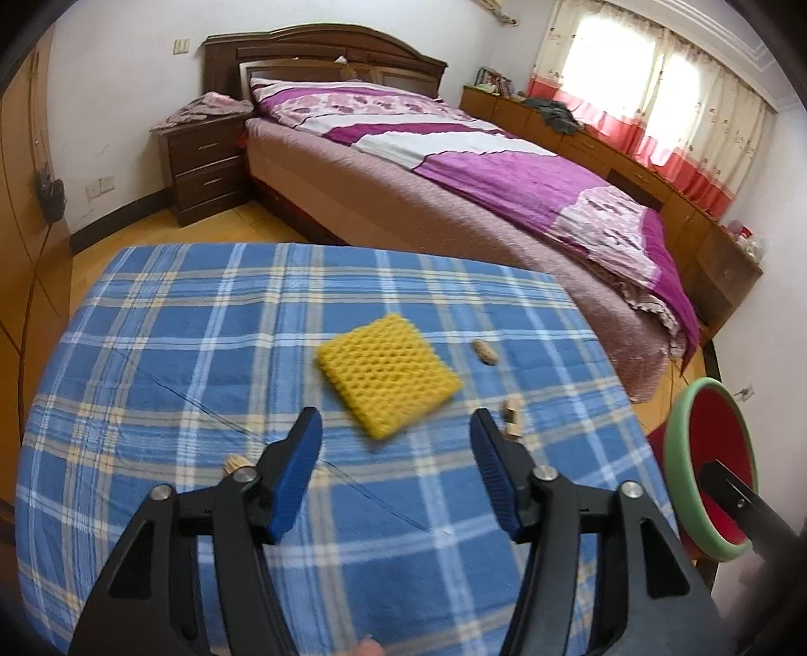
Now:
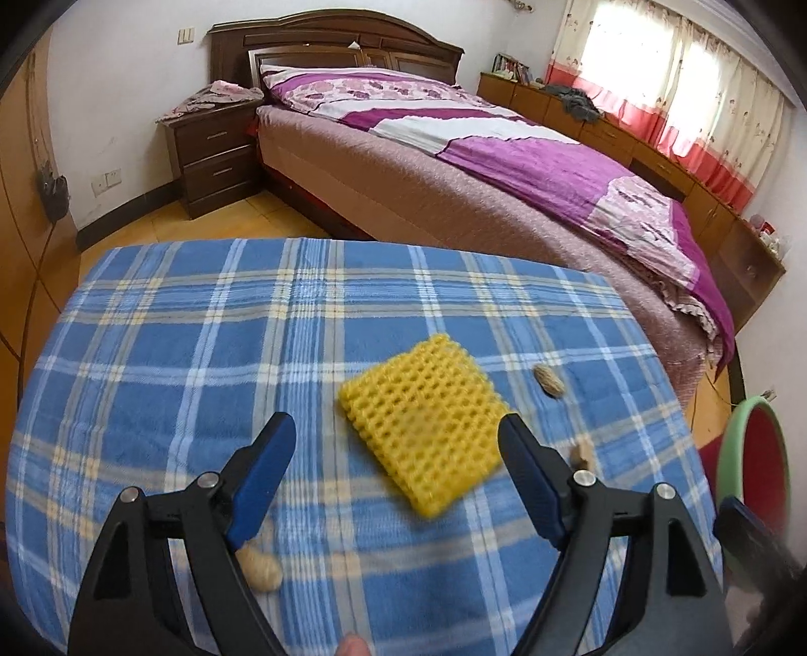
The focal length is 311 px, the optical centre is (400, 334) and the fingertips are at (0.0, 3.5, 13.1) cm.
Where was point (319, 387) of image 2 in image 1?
[302, 349]
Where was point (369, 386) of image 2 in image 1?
[338, 346]
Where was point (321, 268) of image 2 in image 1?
[305, 266]
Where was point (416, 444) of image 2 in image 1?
[371, 387]
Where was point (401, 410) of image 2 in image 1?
[360, 363]
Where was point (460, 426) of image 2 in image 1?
[405, 376]
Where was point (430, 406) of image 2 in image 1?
[382, 362]
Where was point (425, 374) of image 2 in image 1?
[380, 340]
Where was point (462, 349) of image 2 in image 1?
[410, 324]
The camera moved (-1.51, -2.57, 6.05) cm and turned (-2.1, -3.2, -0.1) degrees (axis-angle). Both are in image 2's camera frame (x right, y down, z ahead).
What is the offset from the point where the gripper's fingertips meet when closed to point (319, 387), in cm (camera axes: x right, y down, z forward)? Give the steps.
Match in image 1: (302, 349)
Lens distortion: small
Without the rotation = (302, 349) rotated by (2.1, 3.2, 0.1) degrees = (321, 337)
Shift in y = 337 - 387 = -50 px
Pixels from centre = 337 - 334 = 3 px
Depth = (focal length × move down - pixels from centre × move ahead) / shift = (311 × (-2.57) - 3 × 6.05) / (-50) = (-799.27 - 18.15) / (-50) = -817.42 / (-50) = 16.3 cm
Right of the camera ≈ -4.4 cm
Down from the camera ≈ 2.9 cm
From the fingertips = (right, down, depth) - fingertips = (-4.4, 2.9, 16.3) - (0.0, 3.5, 13.1) = (-4.4, -0.6, 3.2) cm
Between the fingers? no
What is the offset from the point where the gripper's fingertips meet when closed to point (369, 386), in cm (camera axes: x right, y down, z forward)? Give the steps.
Match in image 1: (338, 346)
Lens distortion: small
Without the rotation = (338, 346) rotated by (2.1, 3.2, 0.1) degrees = (356, 334)
Shift in y = 334 - 386 = -52 px
Pixels from centre = 334 - 334 = 0 px
Depth = (focal length × move down - pixels from centre × move ahead) / shift = (311 × (-2.57) - 0 × 6.05) / (-52) = (-799.27 - 0) / (-52) = -799.27 / (-52) = 15.4 cm
Right of the camera = (x - centre x) × depth / focal length = (369 - 400) × 15.4 / 311 = -1.5 cm
Down from the camera = (y - centre y) × depth / focal length = (386 - 334) × 15.4 / 311 = 2.6 cm
From the fingertips = (right, down, depth) - fingertips = (-1.5, 2.6, 15.4) - (0.0, 3.5, 13.1) = (-1.5, -0.9, 2.3) cm
Between the fingers? no
